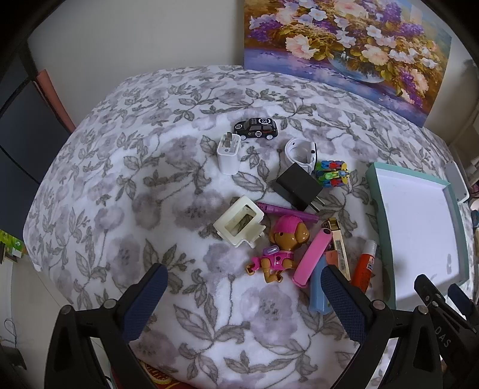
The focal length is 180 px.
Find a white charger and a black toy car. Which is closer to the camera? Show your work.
White charger: at (230, 143), depth ≈ 23.1 cm
Black toy car: at (257, 127), depth ≈ 26.8 cm
Depths: 23.1 < 26.8
Closer: white charger
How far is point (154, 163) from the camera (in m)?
0.273
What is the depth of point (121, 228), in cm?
22.8
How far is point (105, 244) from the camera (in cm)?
21.8
